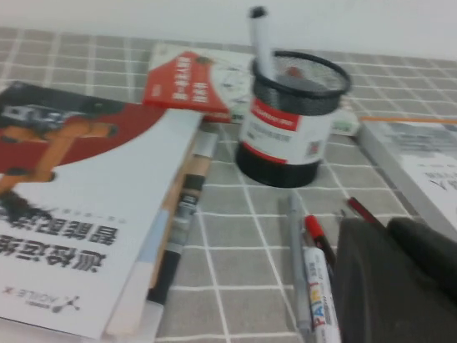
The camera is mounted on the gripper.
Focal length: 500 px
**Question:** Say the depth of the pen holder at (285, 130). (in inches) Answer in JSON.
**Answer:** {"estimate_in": 17.4}

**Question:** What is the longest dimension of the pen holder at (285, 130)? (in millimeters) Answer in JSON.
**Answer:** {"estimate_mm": 132}

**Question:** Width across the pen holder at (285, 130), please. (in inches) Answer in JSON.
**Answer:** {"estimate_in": 2.9}

